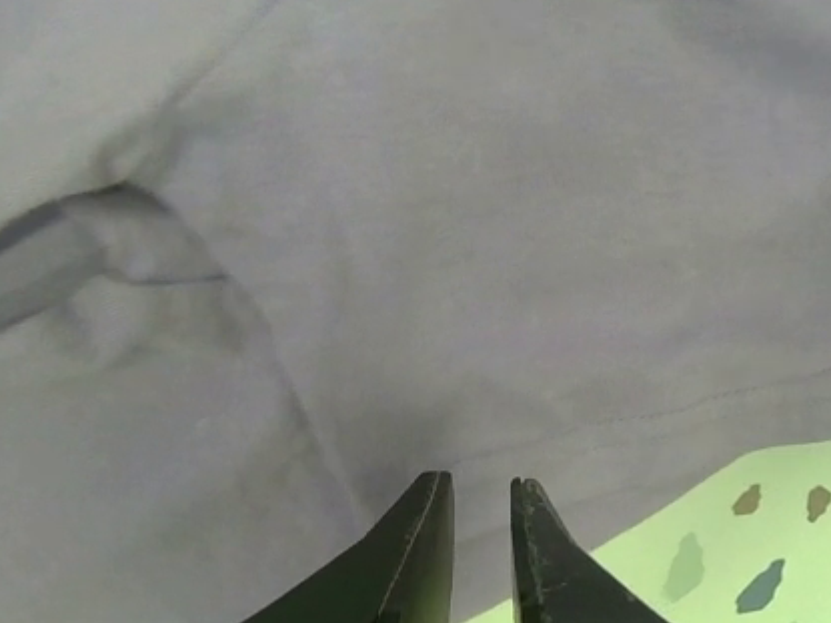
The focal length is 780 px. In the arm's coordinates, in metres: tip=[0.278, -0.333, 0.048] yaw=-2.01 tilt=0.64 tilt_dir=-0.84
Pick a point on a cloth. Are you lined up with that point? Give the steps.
Cloth: at (601, 185)
Spot straight below the gripper: (444, 432)
Offset right in the image ≈ 0.037 m
Offset up in the image ≈ 0.055 m
Image right, in the arm's axes = (cos(yaw), sin(yaw)) = (cos(-2.01), sin(-2.01)) = (-0.425, -0.905)
Image up, in the arm's axes = (-sin(yaw), cos(yaw)) = (0.905, -0.425)
Move = offset right × image right + offset up × image up = 0.037 × (-0.425, -0.905) + 0.055 × (0.905, -0.425) = (0.034, -0.057) m
New position = tip + move = (0.278, -0.333) + (0.034, -0.057) = (0.312, -0.390) m
Length of the move = √(0.034² + (-0.057)²) = 0.066 m
Lined up (within 0.02 m)? 0.066 ≥ 0.02, so no
